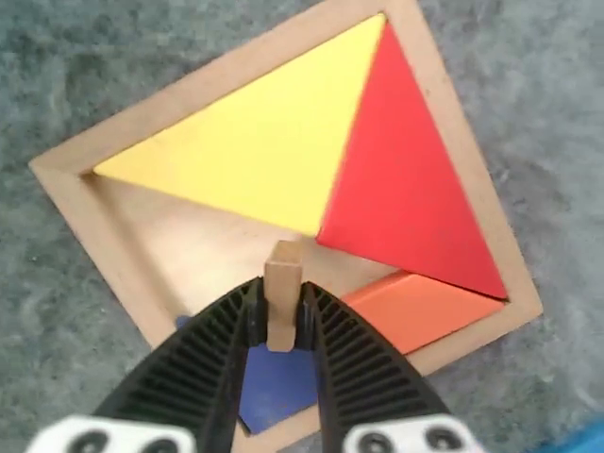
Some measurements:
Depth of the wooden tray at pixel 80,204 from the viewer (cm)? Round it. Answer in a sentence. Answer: The depth is 12 cm.
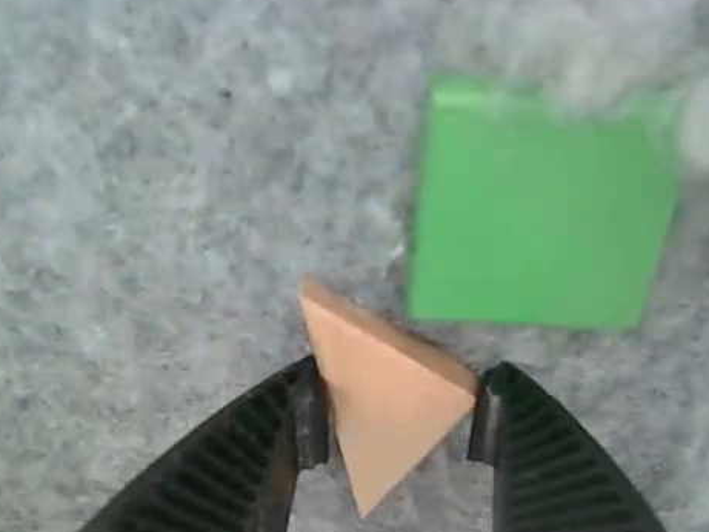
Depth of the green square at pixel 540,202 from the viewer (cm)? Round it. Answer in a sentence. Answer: The depth is 10 cm.
